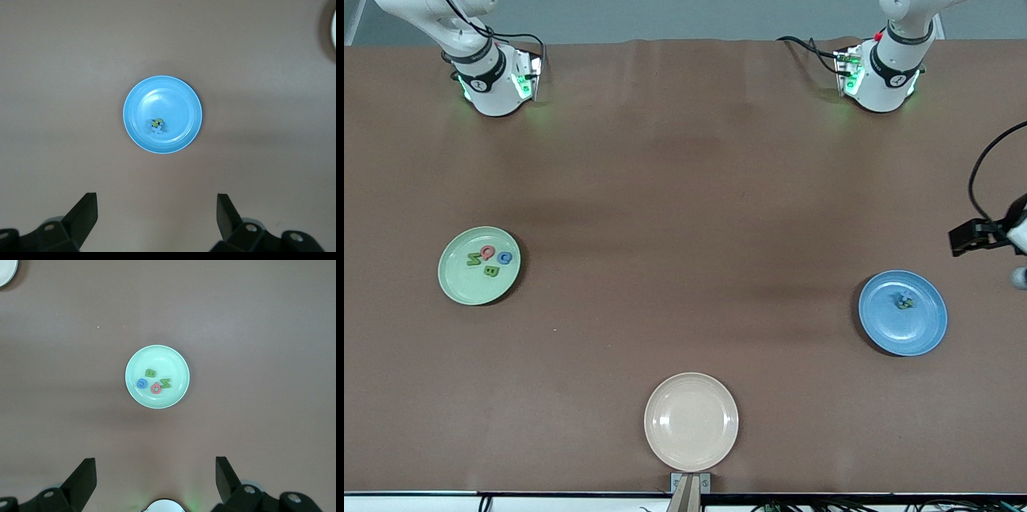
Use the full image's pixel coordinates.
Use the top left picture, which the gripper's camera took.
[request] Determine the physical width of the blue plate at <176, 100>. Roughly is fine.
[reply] 201 mm
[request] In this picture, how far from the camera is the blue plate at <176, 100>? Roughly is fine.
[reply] 529 mm
